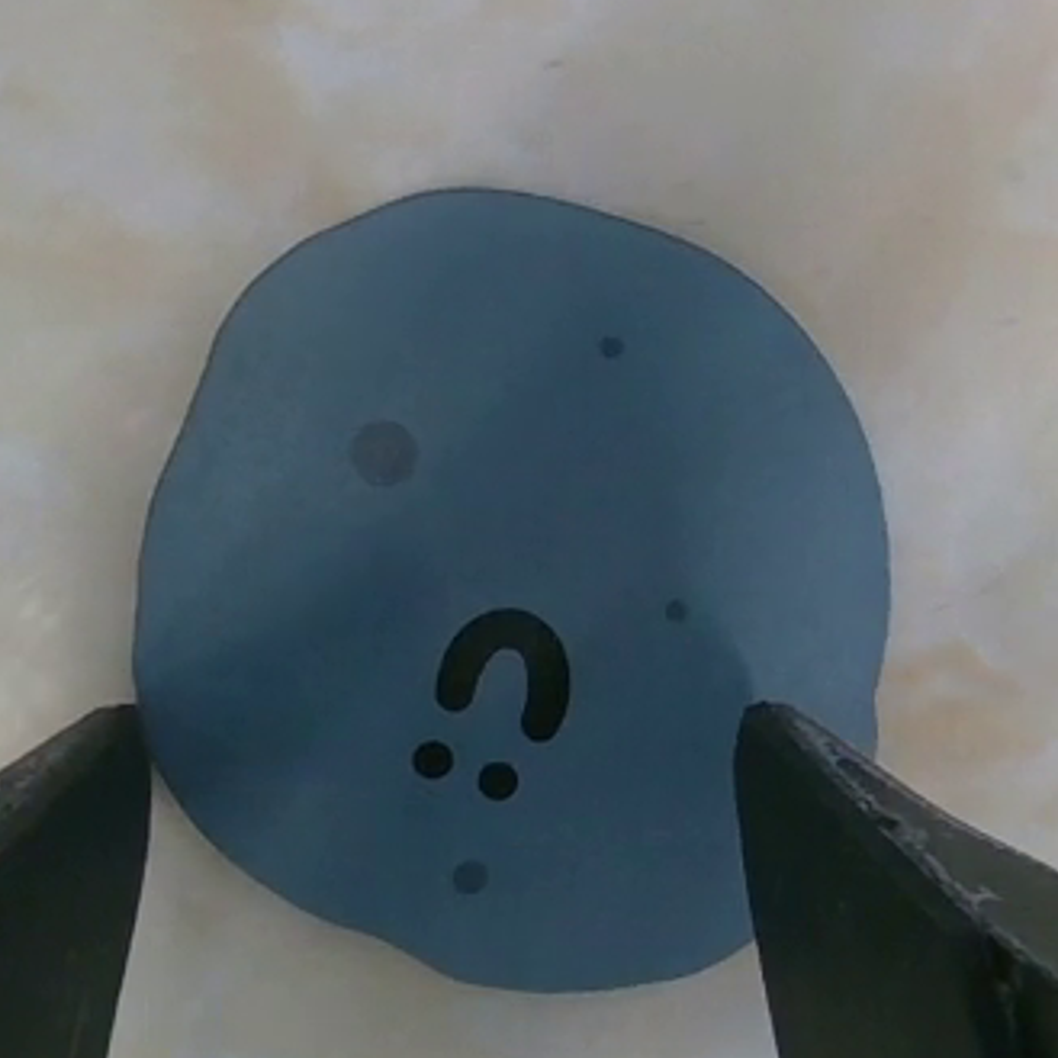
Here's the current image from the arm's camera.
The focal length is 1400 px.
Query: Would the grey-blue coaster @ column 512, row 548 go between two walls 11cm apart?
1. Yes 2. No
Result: 1.
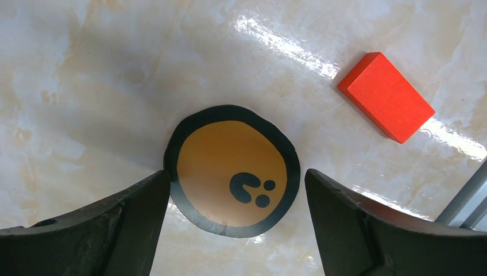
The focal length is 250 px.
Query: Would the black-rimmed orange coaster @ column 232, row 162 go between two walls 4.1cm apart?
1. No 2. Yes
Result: 1.
